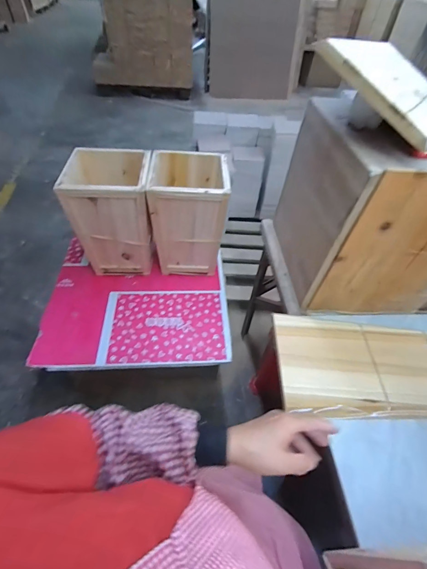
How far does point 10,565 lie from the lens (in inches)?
5.36

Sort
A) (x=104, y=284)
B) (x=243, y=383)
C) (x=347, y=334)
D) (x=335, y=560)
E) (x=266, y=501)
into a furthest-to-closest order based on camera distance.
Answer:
(x=243, y=383) → (x=104, y=284) → (x=347, y=334) → (x=266, y=501) → (x=335, y=560)

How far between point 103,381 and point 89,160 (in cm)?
74.8

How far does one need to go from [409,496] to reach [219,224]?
2.496ft

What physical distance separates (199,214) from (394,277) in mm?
551

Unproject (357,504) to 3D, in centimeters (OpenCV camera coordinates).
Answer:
(22.8, 35.0, 46.0)

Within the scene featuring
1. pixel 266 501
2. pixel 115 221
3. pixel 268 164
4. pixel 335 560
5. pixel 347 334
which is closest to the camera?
pixel 335 560

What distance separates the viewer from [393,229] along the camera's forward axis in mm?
519

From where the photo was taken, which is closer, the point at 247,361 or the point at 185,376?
the point at 185,376

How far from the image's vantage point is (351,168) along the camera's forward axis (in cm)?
49.2

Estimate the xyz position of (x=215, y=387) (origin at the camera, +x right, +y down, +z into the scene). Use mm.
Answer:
(8, 442, 1240)

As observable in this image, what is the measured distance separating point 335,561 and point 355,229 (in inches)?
19.76

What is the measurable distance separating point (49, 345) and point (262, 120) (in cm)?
171.4

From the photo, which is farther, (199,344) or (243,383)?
(243,383)

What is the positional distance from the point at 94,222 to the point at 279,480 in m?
0.858

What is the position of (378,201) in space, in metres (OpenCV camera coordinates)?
(0.269, -0.135, 0.473)

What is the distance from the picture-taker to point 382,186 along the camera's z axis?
453mm

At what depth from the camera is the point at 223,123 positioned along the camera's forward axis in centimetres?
170.7

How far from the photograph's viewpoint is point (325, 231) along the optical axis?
1.935 ft

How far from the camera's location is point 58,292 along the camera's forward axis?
100.9 cm

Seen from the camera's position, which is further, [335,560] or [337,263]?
[337,263]

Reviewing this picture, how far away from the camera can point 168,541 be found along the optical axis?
0.646 ft

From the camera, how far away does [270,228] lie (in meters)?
0.927
